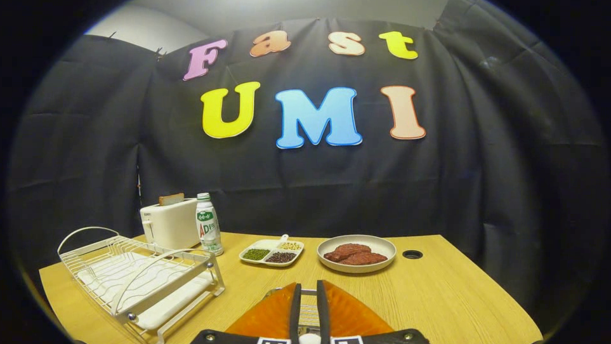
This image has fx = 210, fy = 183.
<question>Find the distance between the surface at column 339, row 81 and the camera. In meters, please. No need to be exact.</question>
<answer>0.85 m</answer>
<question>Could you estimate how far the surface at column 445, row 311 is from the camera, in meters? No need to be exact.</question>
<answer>0.19 m</answer>
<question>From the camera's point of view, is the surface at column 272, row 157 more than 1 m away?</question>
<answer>no</answer>
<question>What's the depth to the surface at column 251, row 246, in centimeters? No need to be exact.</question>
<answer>55 cm</answer>
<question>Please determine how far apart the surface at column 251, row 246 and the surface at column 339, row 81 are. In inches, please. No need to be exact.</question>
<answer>33 in</answer>
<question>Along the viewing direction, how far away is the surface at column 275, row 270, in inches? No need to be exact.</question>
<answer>17 in</answer>
